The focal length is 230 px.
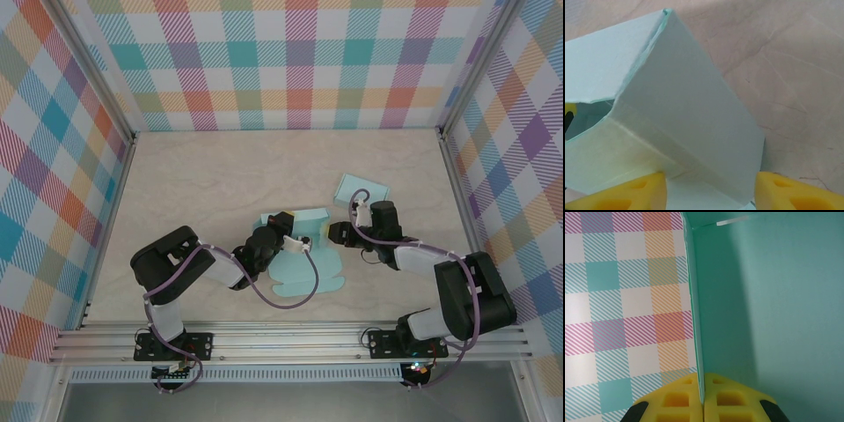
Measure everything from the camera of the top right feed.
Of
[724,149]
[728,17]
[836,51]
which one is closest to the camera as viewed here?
[724,149]

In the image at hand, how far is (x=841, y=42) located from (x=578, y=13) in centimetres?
52.4

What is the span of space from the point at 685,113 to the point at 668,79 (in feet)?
0.048

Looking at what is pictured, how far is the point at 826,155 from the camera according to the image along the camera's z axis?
0.403 feet

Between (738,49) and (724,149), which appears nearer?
(724,149)

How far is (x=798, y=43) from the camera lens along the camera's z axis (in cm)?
14.4

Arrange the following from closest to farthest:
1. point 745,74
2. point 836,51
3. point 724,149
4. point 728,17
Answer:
1. point 724,149
2. point 836,51
3. point 745,74
4. point 728,17

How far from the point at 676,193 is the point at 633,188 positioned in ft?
0.110

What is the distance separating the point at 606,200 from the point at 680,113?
0.119ft

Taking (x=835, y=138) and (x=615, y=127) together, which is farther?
(x=835, y=138)

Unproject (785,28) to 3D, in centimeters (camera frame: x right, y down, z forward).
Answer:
(5.4, -5.1, 15.2)

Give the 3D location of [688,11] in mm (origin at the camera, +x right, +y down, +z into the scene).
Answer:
(-15, -92, 226)

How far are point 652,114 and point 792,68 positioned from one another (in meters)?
0.103

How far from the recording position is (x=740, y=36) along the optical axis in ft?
0.579

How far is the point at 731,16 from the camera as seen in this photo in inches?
7.34

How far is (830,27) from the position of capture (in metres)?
0.132

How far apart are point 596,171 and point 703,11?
0.547 ft

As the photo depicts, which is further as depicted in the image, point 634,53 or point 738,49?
point 738,49

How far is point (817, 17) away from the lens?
0.456ft

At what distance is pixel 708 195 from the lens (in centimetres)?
10.7

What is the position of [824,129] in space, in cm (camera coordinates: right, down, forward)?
(6.5, 1.3, 12.5)

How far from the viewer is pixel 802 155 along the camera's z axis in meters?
0.131

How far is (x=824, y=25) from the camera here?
13.5 centimetres
